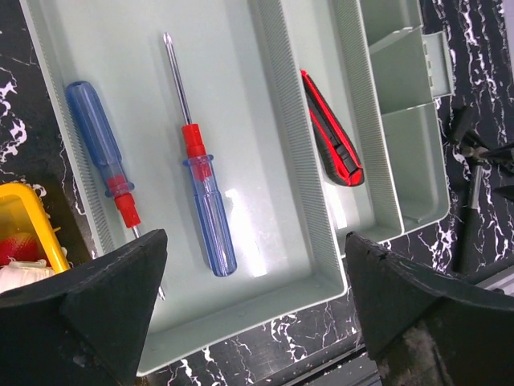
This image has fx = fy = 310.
the red-and-black utility knife located at column 343, row 166 side relative to gripper (left/right):
right
gripper advance to level with the red-and-black utility knife located at column 343, row 166 (inches):
6.6
